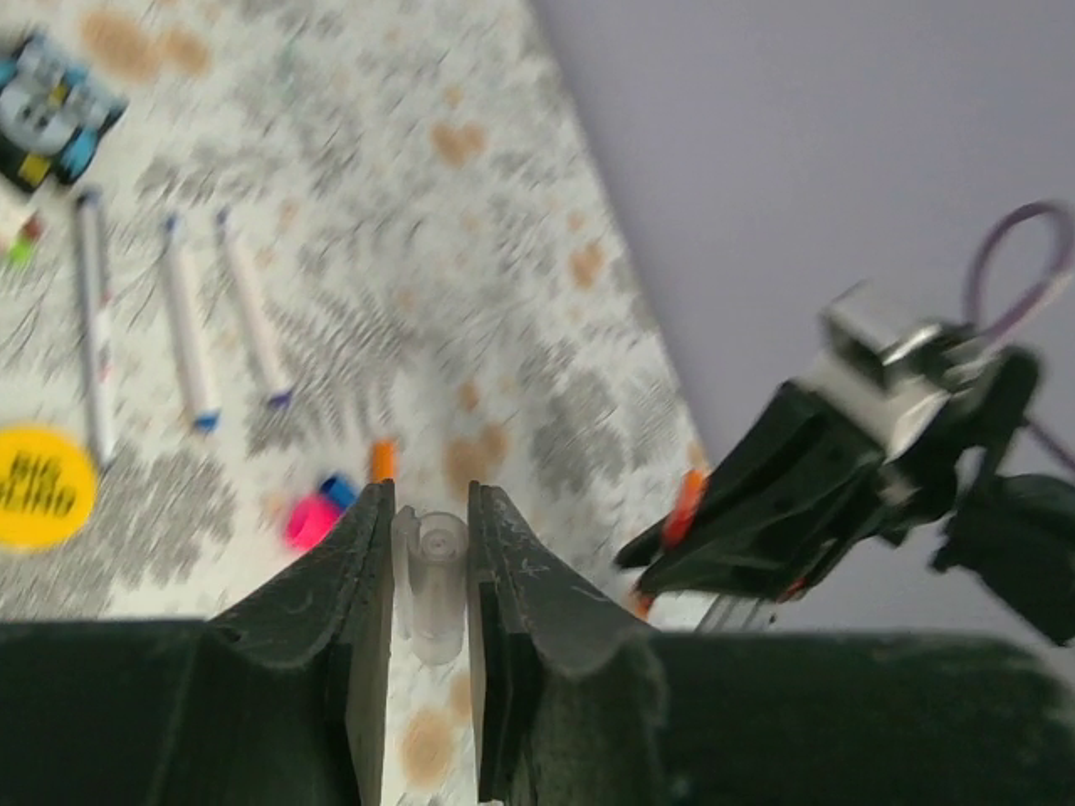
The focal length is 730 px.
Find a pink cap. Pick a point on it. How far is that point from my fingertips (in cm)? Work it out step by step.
Where the fingertips would meet: at (439, 501), depth ≈ 14.9 cm
Pink cap: at (314, 512), depth ≈ 37.3 cm
Forward = object depth − fingertip depth = 37.3 − 14.9 = 22.4 cm
Right of the fingertips ≈ -6.8 cm
Down from the fingertips ≈ 3.4 cm
Straight-line distance = √(forward² + right² + down²) = √(22.4² + (-6.8)² + 3.4²) = 23.7 cm
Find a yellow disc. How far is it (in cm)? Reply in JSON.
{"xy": [29, 471], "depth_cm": 28.6}
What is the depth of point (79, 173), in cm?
32.5
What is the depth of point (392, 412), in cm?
45.1
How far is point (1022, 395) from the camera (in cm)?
35.9
